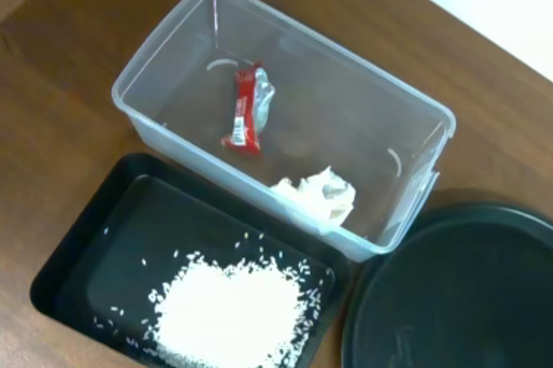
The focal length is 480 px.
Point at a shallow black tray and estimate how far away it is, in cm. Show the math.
Pixel: (159, 214)
Edge pixels: (76, 222), (318, 345)
Apparent span = sqrt((318 - 76)^2 + (345 - 222)^2) = 271 px
Physical span: about 27.5 cm
Depth = focal length * physical span / apparent span = 480 * 27.5 / 271 = 48.7 cm
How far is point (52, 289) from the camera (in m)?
0.467
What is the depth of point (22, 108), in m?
0.530
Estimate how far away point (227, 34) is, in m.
0.570
